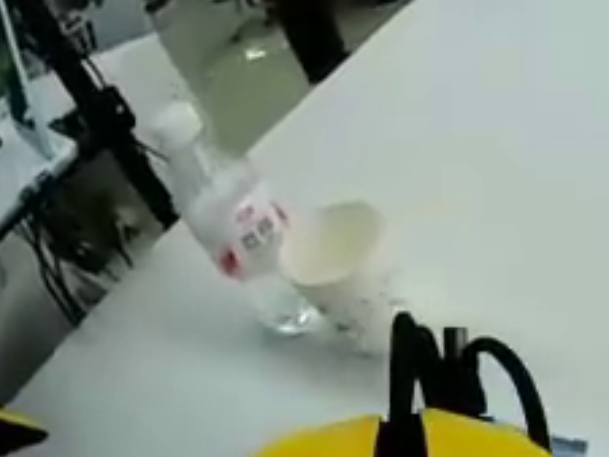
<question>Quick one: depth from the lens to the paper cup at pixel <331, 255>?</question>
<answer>32.6 cm.</answer>
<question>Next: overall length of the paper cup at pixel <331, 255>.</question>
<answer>8.1 cm.</answer>
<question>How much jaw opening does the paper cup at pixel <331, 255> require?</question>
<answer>5.0 cm.</answer>
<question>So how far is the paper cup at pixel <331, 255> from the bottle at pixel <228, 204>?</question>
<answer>7.1 cm.</answer>
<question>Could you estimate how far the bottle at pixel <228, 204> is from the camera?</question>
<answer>33.8 cm.</answer>
